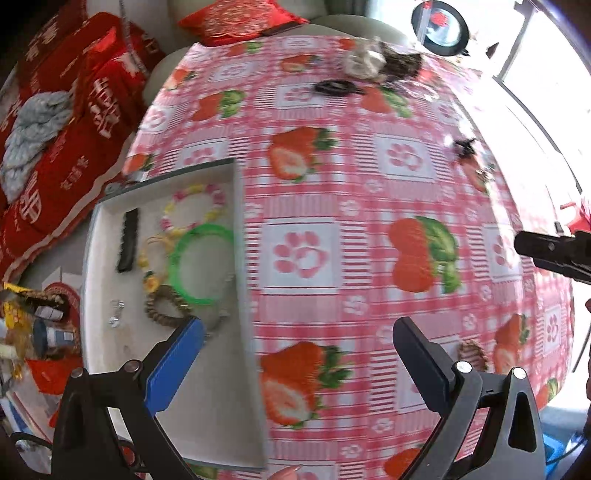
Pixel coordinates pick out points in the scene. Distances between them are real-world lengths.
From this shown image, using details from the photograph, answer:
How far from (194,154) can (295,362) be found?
0.271 metres

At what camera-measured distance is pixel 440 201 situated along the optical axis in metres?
0.221

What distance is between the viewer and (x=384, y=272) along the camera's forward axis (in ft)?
0.663

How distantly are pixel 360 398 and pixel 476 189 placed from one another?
0.937 feet

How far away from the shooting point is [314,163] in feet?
0.787

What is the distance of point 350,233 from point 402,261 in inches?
2.28

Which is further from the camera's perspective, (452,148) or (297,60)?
(297,60)

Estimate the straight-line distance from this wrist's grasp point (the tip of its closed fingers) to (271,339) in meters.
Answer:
0.077

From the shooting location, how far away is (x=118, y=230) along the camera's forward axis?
0.228 meters

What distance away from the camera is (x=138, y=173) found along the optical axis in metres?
0.255

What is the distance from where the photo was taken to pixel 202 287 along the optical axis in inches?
7.89

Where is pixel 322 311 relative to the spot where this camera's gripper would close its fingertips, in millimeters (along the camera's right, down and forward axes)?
(22, 17, 65)

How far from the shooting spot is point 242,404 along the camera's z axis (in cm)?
16.8

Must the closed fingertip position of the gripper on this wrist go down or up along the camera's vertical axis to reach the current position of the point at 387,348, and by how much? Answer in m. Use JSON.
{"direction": "down", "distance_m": 0.052}

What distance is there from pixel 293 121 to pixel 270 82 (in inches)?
4.87

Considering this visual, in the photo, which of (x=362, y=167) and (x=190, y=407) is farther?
(x=362, y=167)

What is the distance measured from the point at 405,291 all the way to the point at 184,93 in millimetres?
474

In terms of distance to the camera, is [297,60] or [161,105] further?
[297,60]

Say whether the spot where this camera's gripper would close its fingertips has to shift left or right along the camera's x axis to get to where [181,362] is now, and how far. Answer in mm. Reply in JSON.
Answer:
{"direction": "left", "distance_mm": 50}

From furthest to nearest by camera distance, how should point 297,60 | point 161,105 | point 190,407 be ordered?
1. point 297,60
2. point 161,105
3. point 190,407

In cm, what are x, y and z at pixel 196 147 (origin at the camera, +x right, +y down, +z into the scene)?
(-13.6, -14.2, 26.1)

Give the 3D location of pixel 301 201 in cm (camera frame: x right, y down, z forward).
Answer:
(0.4, -5.1, 22.7)

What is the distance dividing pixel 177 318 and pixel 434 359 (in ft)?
0.663

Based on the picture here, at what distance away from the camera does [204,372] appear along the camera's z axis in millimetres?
178

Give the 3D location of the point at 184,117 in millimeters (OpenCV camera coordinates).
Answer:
(-182, -218, 287)

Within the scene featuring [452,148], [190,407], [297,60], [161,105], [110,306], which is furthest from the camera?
[297,60]

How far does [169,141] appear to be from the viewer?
0.896 feet
